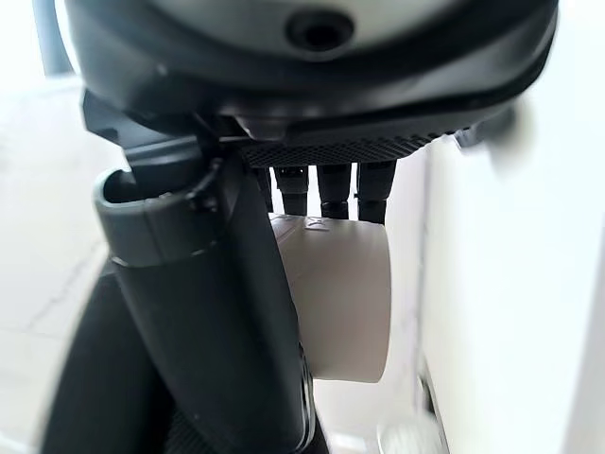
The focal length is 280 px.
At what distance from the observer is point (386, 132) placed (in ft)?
0.193

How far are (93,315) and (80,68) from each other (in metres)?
0.049

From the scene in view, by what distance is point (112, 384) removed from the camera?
2.40 inches

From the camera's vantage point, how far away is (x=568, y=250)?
0.178m

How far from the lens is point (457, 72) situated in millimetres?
47

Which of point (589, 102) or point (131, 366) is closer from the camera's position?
point (131, 366)

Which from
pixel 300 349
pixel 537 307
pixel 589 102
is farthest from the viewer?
pixel 537 307

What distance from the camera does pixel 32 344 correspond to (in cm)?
88.1

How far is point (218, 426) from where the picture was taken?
67mm

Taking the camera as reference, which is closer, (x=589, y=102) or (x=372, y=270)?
(x=372, y=270)

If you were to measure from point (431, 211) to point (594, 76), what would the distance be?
41.3 cm

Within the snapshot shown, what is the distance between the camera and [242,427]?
0.226 feet

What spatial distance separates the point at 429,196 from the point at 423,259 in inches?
5.98

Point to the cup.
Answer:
[351, 294]

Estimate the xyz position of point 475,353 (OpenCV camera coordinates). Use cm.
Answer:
(21.1, 14.3, 34.5)

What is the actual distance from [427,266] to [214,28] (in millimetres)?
631

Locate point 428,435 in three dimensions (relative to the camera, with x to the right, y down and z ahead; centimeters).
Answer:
(21.9, 34.6, 48.8)

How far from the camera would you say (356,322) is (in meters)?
0.106
